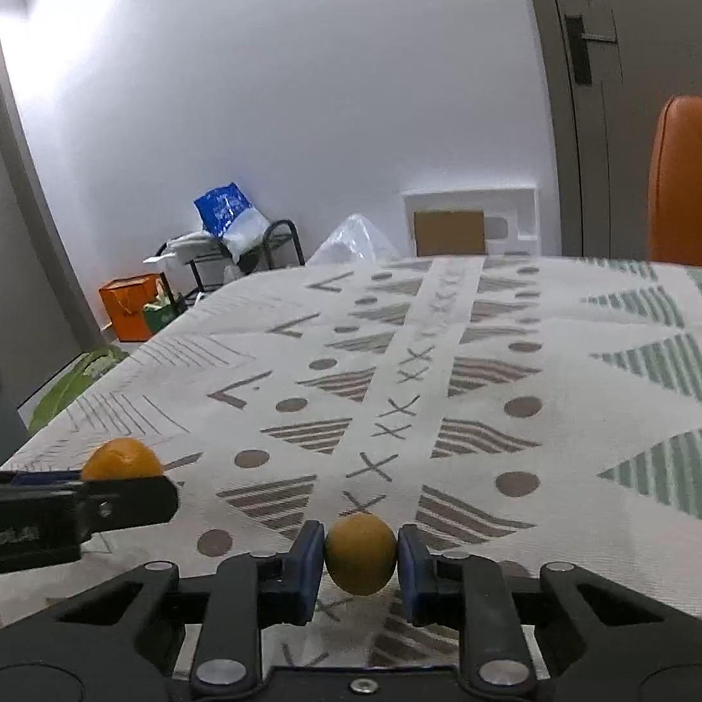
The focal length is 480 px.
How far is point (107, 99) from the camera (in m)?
1.662
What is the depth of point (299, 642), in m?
0.159
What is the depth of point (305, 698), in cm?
5.3
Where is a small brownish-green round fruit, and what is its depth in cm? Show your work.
Position in the image: (358, 544)
Edge pixels: (360, 513), (360, 595)
Span in the image = 595 - 513 = 82 px
Real span ≈ 2.3 cm
Depth = focal length × real span / span in the image = 480 × 2.3 / 82 = 13.5 cm
